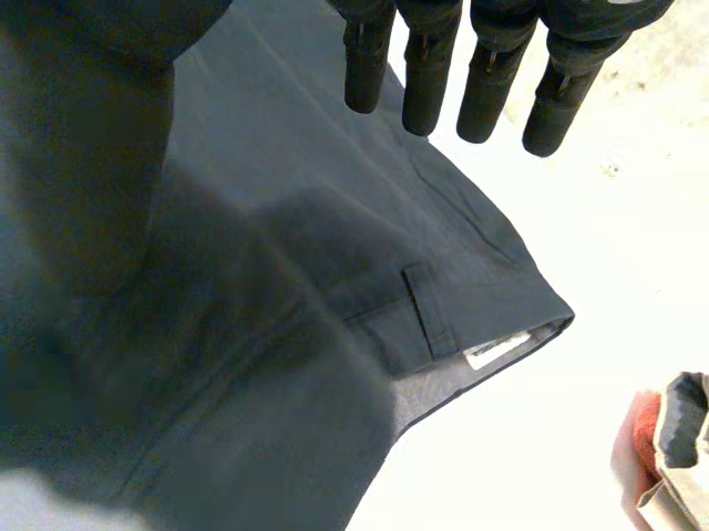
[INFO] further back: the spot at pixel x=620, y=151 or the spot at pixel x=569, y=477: the spot at pixel x=620, y=151
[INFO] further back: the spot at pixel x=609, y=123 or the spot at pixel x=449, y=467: the spot at pixel x=609, y=123
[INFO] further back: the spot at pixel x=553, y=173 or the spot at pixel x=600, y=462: the spot at pixel x=553, y=173
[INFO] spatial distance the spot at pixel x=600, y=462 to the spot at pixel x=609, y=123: 0.52 m
